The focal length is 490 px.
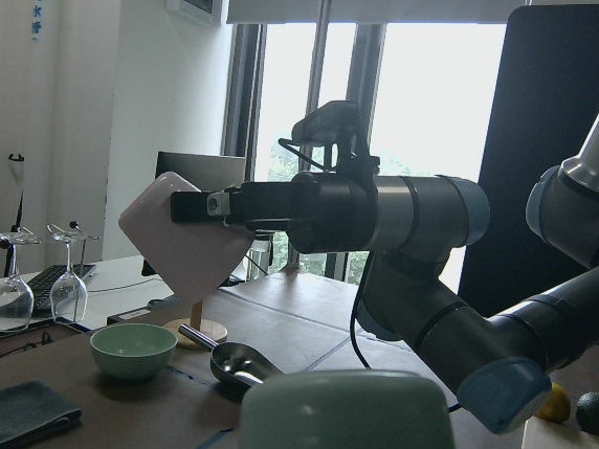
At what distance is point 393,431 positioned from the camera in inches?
4.13

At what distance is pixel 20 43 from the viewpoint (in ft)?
8.245

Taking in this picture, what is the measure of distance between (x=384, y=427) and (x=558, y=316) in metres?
0.413

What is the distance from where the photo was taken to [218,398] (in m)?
0.759

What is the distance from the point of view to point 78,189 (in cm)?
252.8

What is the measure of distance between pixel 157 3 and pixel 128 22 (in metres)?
0.236

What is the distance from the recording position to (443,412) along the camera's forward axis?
4.58 inches

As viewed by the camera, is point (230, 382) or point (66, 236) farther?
point (66, 236)

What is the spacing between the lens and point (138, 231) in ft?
1.176

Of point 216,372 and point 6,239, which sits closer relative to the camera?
point 216,372

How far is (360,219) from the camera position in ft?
1.331

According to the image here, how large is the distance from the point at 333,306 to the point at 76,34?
2.013m

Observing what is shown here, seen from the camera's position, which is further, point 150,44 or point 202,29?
point 202,29

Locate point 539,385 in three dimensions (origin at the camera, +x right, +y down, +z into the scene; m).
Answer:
(0.197, 0.132, 0.394)

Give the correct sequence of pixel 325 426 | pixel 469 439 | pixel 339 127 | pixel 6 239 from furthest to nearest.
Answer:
pixel 6 239 > pixel 469 439 > pixel 339 127 > pixel 325 426

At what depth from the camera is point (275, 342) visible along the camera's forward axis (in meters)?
1.008

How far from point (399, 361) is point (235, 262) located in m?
0.717

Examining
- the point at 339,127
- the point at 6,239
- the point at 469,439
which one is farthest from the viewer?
the point at 6,239

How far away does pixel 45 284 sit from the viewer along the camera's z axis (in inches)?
55.71

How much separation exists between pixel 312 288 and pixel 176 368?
663mm

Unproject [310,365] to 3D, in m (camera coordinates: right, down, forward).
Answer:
(0.021, 0.266, 0.917)

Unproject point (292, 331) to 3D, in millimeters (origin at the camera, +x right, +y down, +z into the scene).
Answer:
(-15, 238, 1087)

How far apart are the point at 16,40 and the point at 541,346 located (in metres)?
2.881
